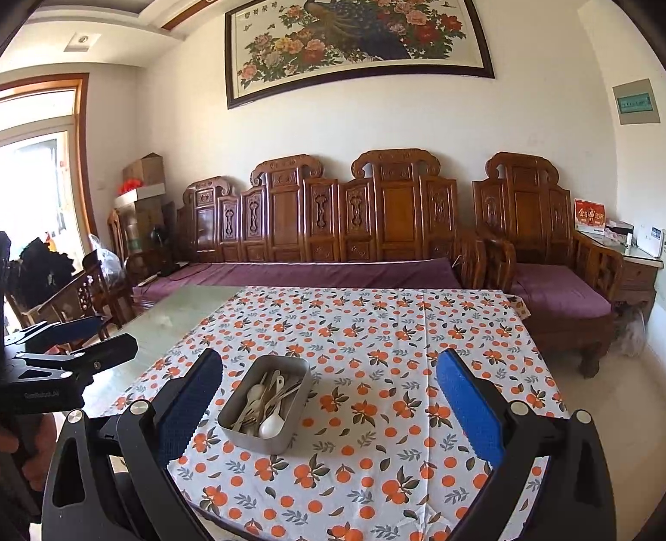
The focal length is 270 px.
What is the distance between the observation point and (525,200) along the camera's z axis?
1206 mm

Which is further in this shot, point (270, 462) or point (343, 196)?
point (343, 196)

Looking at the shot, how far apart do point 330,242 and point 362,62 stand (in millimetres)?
1172

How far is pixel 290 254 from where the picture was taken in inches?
66.00

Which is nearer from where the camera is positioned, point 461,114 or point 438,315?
point 438,315

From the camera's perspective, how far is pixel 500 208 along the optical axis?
1.270m

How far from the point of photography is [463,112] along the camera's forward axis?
1.215 metres

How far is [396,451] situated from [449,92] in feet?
5.559

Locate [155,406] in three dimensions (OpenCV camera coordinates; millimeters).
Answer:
(-62, 47, 68)

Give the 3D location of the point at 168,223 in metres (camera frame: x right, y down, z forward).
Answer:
(-1.432, -0.421, 1.962)

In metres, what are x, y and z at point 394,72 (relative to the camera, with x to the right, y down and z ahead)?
(0.370, -1.180, 1.226)

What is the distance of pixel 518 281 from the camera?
986mm

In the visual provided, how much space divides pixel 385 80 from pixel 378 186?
69.3cm

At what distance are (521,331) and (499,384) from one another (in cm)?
22.8

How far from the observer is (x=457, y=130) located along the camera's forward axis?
1270mm

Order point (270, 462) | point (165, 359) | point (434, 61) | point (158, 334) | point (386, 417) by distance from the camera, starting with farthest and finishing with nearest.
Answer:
point (434, 61) > point (158, 334) > point (165, 359) > point (386, 417) > point (270, 462)

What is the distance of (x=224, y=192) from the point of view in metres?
1.771

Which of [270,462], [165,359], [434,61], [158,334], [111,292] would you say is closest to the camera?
[270,462]

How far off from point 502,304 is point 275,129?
1628 mm

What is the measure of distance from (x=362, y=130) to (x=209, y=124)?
3.880ft

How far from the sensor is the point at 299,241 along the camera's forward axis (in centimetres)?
164.7

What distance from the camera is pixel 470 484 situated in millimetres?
251

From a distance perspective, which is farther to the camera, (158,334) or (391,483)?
(158,334)
